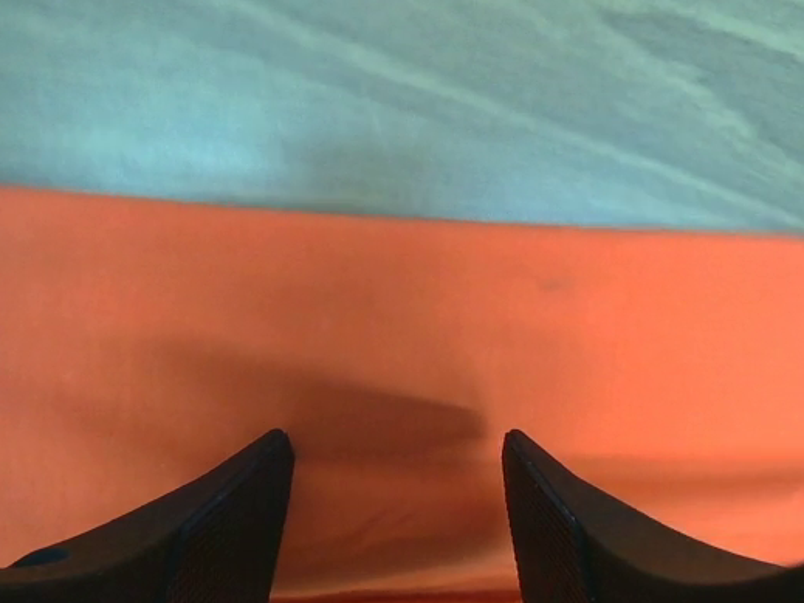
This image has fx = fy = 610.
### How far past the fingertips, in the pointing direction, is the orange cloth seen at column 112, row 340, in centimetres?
Roughly 1.2 centimetres.

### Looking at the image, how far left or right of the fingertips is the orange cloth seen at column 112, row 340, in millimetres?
Just about 65 millimetres to the left.

